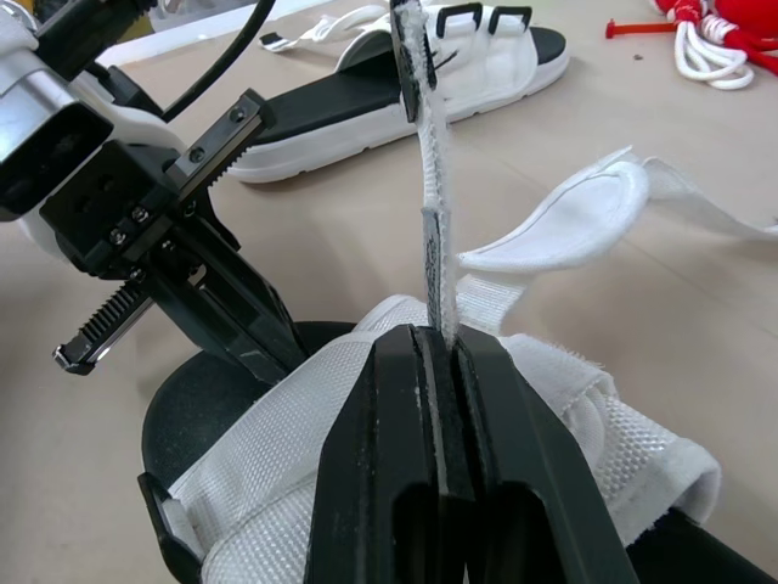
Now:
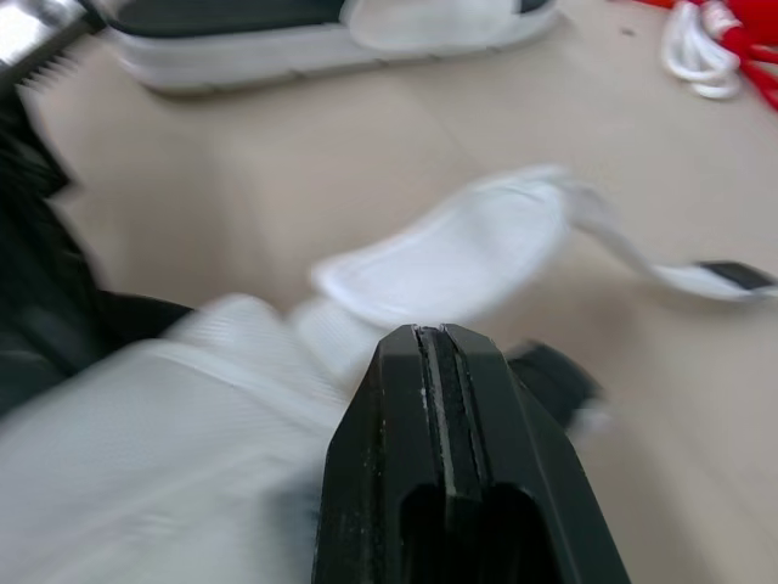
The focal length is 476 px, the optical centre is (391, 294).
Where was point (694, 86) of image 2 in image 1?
[713, 84]
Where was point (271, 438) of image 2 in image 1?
hidden
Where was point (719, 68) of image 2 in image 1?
[730, 65]
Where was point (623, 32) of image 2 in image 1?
[634, 58]
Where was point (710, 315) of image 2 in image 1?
out of view
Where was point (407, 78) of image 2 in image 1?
[458, 133]
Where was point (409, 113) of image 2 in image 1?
[468, 159]
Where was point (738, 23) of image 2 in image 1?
[734, 26]
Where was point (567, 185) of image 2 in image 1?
[632, 162]
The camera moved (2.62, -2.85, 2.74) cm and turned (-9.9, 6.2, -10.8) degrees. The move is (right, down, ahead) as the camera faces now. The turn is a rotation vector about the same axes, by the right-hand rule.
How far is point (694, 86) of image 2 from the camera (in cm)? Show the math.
In image 1: (713, 84)
Lens distortion: small
With the camera's turn undone = (713, 84) rotated by (9.9, -6.2, 10.8) degrees = (706, 60)
Disparity in y = 60 − 86 = -26 px
Pixels from centre = 60 − 294 = -234 px
Depth = (focal length × move down − pixels from centre × move ahead) ÷ disparity = (476 × (-2.85) − (-234) × 2.74) ÷ (-26) = (-1356.6 − (-641.16)) ÷ (-26) = -715.44 ÷ (-26) = 27.5 cm
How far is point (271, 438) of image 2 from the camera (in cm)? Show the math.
In image 1: hidden, so can't triangulate
Estimated depth ≈ 8.9 cm
